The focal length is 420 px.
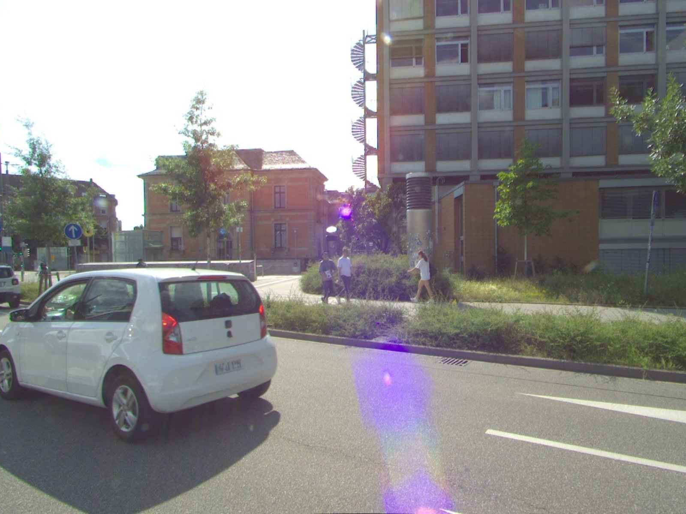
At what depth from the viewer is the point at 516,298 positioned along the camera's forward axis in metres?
12.8

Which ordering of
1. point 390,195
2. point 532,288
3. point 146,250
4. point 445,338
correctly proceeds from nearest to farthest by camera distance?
1. point 445,338
2. point 532,288
3. point 390,195
4. point 146,250

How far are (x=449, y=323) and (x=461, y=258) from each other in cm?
1629

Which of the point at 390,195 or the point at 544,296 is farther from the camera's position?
the point at 390,195

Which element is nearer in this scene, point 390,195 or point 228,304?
point 228,304

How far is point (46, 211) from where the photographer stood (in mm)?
18516

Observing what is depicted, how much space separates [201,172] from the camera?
11.6m

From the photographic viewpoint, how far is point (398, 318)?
9.36m

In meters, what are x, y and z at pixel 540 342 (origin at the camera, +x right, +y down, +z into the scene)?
(3.26, 1.36, 6.80)

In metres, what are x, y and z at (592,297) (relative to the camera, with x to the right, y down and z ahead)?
(7.25, 1.14, 11.90)

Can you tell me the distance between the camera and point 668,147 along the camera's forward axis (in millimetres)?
5427

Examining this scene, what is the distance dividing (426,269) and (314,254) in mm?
34029

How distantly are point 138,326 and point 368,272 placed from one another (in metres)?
12.4

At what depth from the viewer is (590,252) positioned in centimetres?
1990

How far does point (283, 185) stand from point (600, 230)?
33929 millimetres

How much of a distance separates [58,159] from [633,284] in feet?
76.3

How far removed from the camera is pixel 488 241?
20.9 meters

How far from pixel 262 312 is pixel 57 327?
2018 mm

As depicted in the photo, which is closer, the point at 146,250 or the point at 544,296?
the point at 544,296

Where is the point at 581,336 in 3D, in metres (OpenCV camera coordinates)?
(3.67, 1.17, 6.30)

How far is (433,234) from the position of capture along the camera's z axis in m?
14.9

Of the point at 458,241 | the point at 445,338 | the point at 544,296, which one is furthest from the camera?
the point at 458,241

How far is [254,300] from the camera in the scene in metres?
4.66
